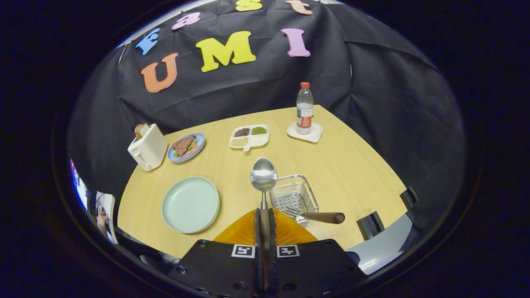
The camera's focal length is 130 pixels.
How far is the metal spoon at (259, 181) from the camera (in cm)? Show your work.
Physical size ~ 3.2 cm
Edge pixels: (250, 178), (273, 186)
Size in pixels = sqrt((273 - 250)**2 + (186 - 178)**2) = 24 px
Distance = focal length * physical size / size in pixels = 130 * 3.2 / 24 = 17.3 cm
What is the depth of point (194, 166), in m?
0.439
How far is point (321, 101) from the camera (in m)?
0.852
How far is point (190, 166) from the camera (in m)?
0.444
